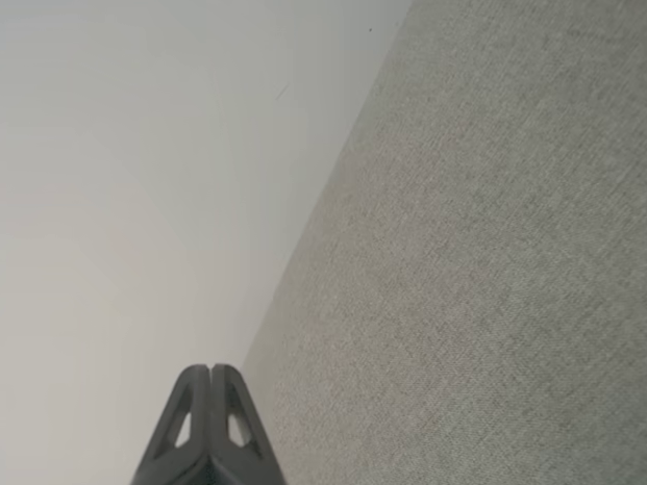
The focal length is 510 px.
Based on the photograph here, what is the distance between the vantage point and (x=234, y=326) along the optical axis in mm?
661

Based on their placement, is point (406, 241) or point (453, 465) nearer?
point (453, 465)

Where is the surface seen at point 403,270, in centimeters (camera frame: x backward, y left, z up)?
(-26.5, -3.7, -1.4)

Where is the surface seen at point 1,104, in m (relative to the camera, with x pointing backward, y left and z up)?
(-0.459, 0.310, 0.138)

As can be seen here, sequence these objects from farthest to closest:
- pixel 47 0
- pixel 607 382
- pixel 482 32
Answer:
pixel 47 0, pixel 482 32, pixel 607 382

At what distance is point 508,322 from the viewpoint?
0.201 meters

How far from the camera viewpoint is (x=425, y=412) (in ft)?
0.729

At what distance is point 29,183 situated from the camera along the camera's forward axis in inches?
19.36

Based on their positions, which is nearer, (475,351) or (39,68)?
(475,351)

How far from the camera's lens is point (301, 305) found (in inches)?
14.90

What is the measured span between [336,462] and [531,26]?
0.714ft

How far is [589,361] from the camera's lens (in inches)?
6.70

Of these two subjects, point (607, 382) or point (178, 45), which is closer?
point (607, 382)

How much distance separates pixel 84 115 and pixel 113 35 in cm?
8.1

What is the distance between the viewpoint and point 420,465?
0.709 ft

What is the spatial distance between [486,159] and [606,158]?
0.056 meters

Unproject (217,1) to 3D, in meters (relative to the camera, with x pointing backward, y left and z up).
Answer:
(-0.510, 0.104, 0.235)

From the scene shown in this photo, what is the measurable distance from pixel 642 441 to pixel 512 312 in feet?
0.195

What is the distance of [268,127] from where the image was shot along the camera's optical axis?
577mm

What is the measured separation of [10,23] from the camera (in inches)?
17.39

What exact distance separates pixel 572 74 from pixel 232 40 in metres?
0.392

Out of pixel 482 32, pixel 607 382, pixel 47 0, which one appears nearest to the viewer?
pixel 607 382

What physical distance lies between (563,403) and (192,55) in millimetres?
469
